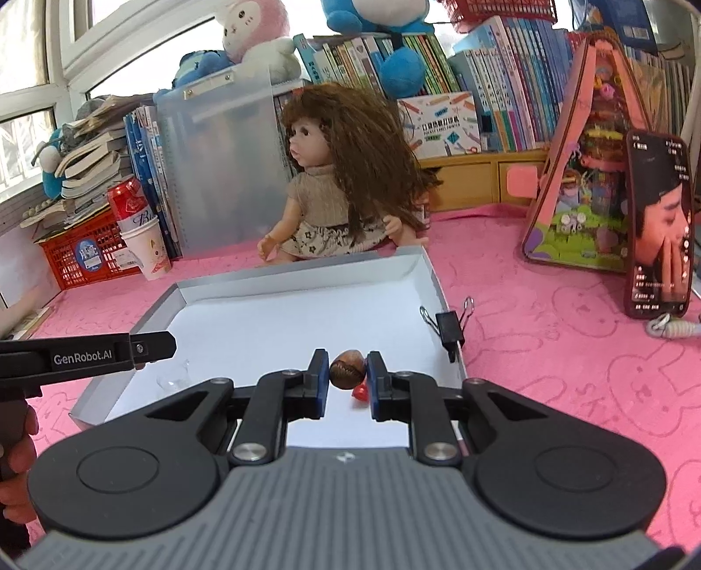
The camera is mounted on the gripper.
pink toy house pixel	column 582, row 175
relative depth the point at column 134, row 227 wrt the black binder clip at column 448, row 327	245 mm
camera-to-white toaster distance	no white toaster visible
